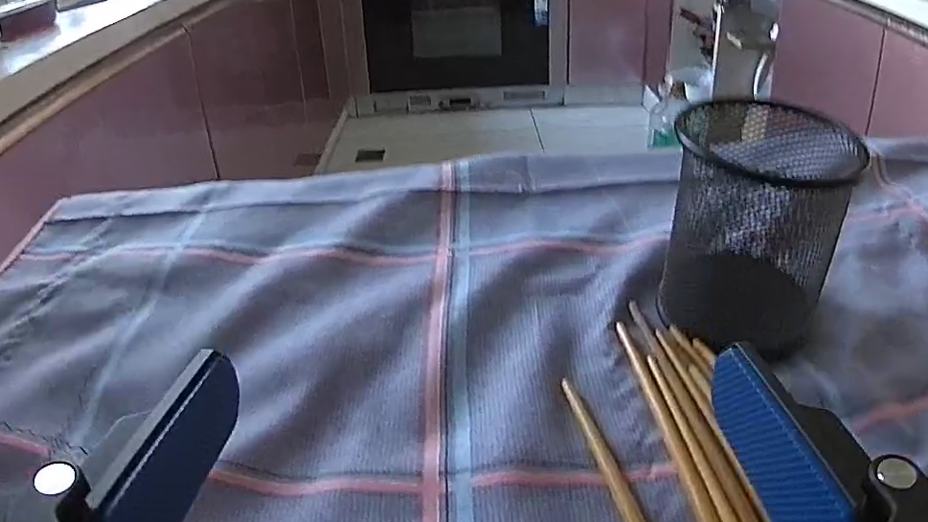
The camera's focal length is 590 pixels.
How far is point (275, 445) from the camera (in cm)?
20.5
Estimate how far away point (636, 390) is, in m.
0.231
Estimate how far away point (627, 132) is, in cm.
225.5
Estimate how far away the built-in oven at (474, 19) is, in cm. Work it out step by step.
Actual size ≈ 75.8 cm
Endpoints: (364, 23), (549, 17)
Apparent size = √((549 − 364)² + (23 − 17)²) = 185 px
Distance from the camera = focal length × actual size / apparent size = 590 × 75.8 / 185 = 241.7 cm
